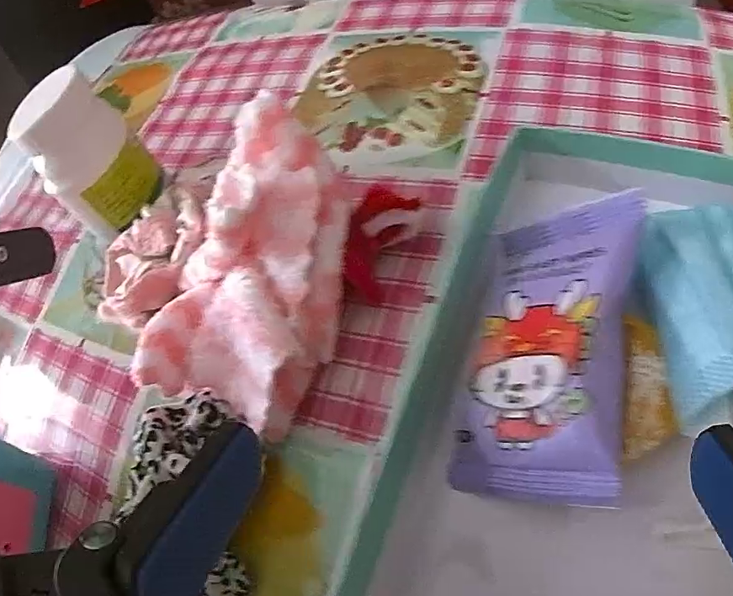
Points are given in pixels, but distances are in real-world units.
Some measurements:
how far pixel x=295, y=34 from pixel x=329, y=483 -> roughly 30.0 centimetres
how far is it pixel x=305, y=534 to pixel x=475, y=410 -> roughly 7.9 centimetres
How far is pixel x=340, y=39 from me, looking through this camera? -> roughly 31.5 centimetres
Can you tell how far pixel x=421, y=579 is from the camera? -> roughly 15.0 centimetres
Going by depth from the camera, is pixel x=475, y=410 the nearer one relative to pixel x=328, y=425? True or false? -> true
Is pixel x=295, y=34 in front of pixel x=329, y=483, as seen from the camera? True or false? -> false
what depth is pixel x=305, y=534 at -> roughly 17.2 centimetres
